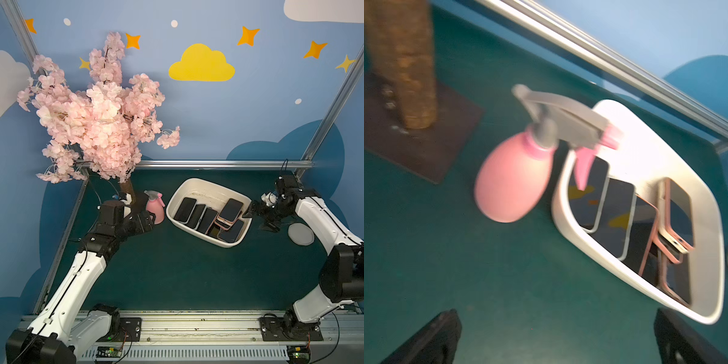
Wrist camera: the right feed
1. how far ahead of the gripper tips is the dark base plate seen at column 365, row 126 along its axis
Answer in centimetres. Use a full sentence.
The along-axis distance from the fingertips to the dark base plate seen at column 365, row 126 works out to 19.2 centimetres.
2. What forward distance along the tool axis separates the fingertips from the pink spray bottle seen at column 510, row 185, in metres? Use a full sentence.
Depth-wise, along the approach, the pink spray bottle seen at column 510, row 185 lies in front of the fingers by 0.136 metres.
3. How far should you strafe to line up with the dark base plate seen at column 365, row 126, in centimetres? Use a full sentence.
Seen from the wrist camera, the dark base plate seen at column 365, row 126 is offset from the fingertips by 23.3 centimetres left.
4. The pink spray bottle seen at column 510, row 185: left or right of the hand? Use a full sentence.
Aligning the TCP with the pink spray bottle seen at column 510, row 185 requires a shift to the left.
